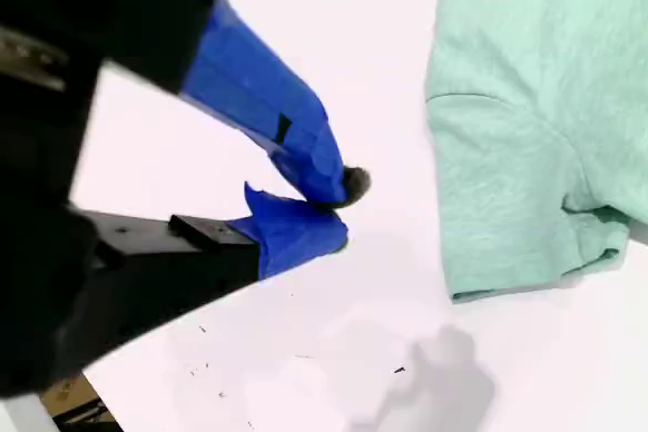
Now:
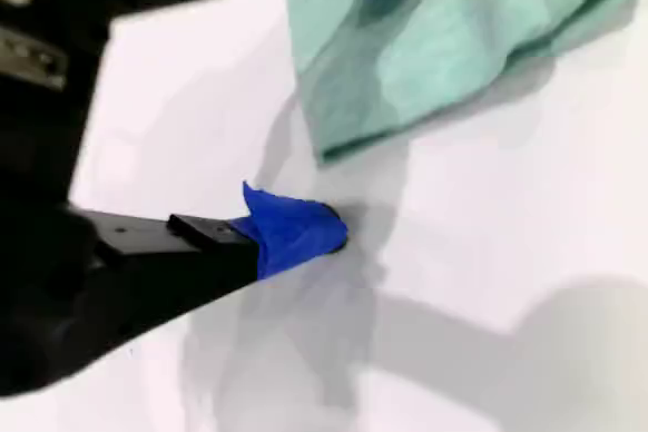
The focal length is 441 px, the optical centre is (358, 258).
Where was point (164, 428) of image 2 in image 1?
[296, 341]
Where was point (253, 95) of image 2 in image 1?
[398, 159]
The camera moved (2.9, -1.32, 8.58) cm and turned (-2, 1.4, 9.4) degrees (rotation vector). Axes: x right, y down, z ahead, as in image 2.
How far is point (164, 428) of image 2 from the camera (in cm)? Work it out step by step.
Match in image 1: (296, 341)
Lens distortion: small
With the camera's turn undone = (296, 341) rotated by (2, -1.4, -9.4) degrees = (299, 335)
Disparity in x = 299 − 164 = 135 px
Pixels from centre = 299 − 358 = -59 px
Depth = (focal length × move right − pixels from centre × move ahead) / disparity = (441 × 2.9 − (-59) × 8.58) / 135 = (1278.9 − (-506.22)) / 135 = 1785.12 / 135 = 13.2 cm
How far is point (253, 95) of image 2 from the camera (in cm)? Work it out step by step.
Match in image 1: (398, 159)
Lens distortion: small
With the camera's turn undone = (398, 159) rotated by (2, -1.4, -9.4) degrees = (369, 139)
Disparity in x = 369 − 253 = 116 px
Pixels from centre = 369 − 358 = 11 px
Depth = (focal length × move right − pixels from centre × move ahead) / disparity = (441 × 2.9 − 11 × 8.58) / 116 = (1278.9 − 94.38) / 116 = 1184.52 / 116 = 10.2 cm
